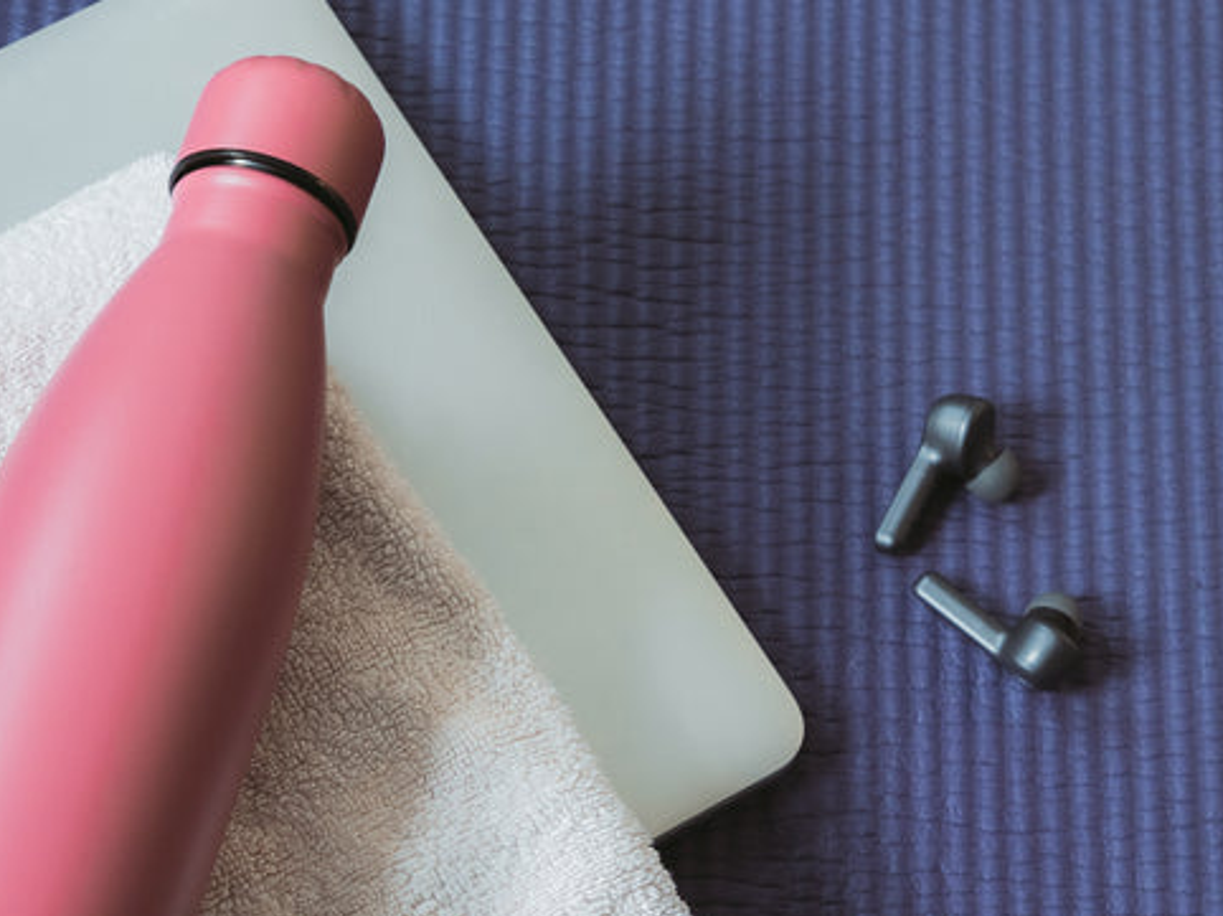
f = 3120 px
Prompt: would the wireless earbud seen at column 1018, row 640 be more than 3 centimeters across
(Y/N)
Response: N

Prompt: From the image, estimate how long the bottle cap really is. Answer in centimetres. Tell me briefly.
Response: Probably 4.0 centimeters.

Prompt: How long is the black ring on bottle seen at column 272, row 168 in actual size, in centimetres? Answer in a sentence.
Response: I'd say 3.8 centimeters.

Prompt: I'm trying to tell which is farther from the camera, the black ring on bottle seen at column 272, row 168 or the wireless earbud seen at column 1018, row 640. Answer in a sentence.
Response: The wireless earbud is the farther one.

